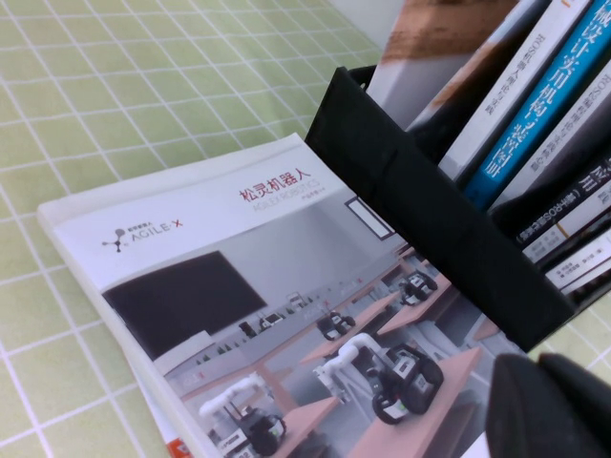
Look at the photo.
The distance separating the surface at (76, 356) and the book at (287, 286) is roughly 0.13 metres.
As for the surface at (490, 164) and the surface at (76, 356), the farther away is the surface at (490, 164).
Of the surface at (511, 333) and the surface at (64, 31), the one with the larger depth is the surface at (64, 31).
The z-distance from the camera to the book at (287, 286) is 0.35 metres.
The distance between the lens and the surface at (158, 202) is 0.37 metres.
A string stretched from the surface at (511, 333) to the surface at (457, 129) would measure 0.17 metres.
Relative to the camera, the surface at (508, 378) sits at a depth of 0.10 metres.
